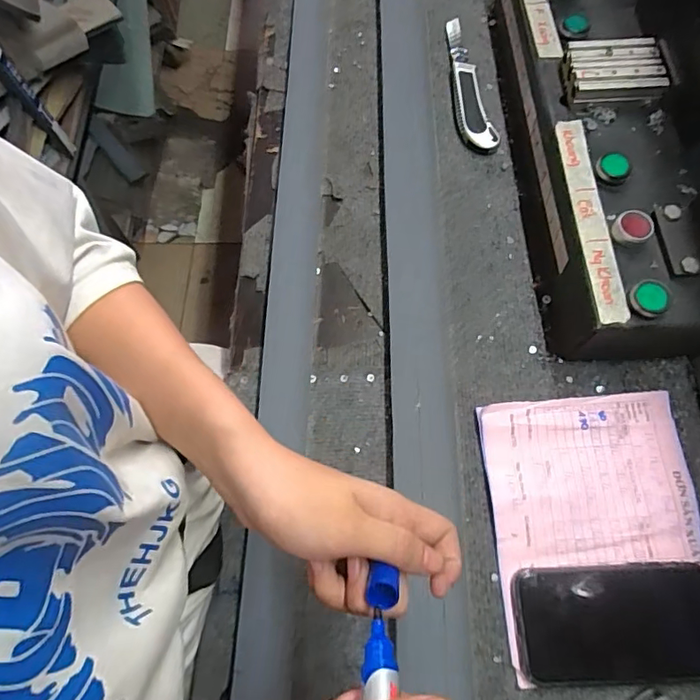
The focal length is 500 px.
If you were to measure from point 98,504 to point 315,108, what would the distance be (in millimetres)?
471

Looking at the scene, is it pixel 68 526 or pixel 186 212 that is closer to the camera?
pixel 68 526

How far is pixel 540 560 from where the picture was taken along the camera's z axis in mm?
406

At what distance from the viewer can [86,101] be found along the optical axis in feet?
3.969

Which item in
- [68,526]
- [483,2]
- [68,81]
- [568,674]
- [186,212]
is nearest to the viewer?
[68,526]

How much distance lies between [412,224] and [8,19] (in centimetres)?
90.2

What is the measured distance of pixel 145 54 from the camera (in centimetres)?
140.7

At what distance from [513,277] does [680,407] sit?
0.587 ft

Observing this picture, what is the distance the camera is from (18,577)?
227 millimetres

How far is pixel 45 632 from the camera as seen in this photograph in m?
0.233

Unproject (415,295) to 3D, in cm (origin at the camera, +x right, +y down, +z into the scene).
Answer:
(6.4, -5.5, 47.0)

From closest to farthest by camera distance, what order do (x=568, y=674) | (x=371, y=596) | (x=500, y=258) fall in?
(x=371, y=596), (x=568, y=674), (x=500, y=258)

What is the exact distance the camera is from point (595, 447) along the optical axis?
1.380ft

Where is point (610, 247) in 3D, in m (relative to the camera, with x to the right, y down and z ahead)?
(0.210, -0.085, 0.388)

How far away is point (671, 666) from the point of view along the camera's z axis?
0.377 metres

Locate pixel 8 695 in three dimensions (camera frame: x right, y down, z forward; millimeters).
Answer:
(-124, 123, 207)

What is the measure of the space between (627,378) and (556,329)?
7.2 cm

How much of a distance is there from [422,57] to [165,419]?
0.500 meters

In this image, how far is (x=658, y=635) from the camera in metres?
0.382

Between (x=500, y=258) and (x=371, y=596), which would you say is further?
(x=500, y=258)

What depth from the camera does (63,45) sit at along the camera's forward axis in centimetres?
96.6

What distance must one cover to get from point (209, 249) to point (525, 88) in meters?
1.206
